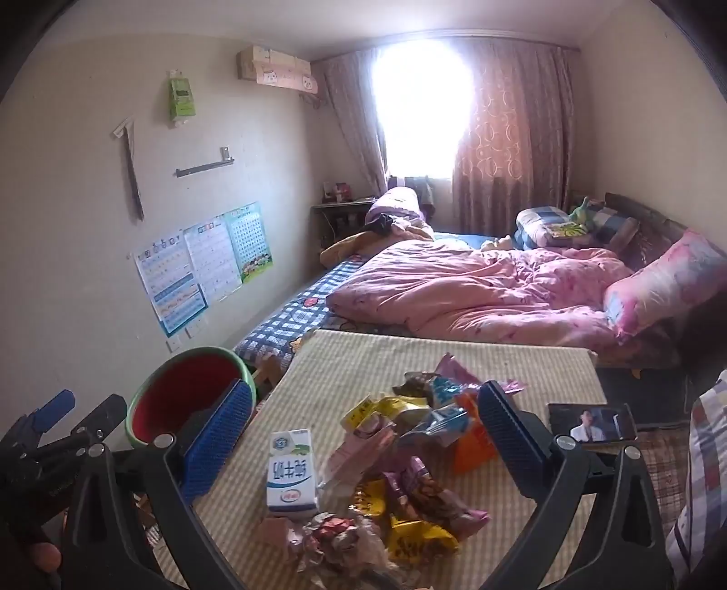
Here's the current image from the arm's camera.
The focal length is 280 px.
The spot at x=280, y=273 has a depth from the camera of 244 cm.
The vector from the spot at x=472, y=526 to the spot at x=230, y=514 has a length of 26 cm.
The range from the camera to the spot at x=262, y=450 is 32 cm.
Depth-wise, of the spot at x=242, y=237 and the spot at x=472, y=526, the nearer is the spot at x=472, y=526.
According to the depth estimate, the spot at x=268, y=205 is 218 cm from the camera.
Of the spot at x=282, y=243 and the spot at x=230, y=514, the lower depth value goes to the spot at x=230, y=514.
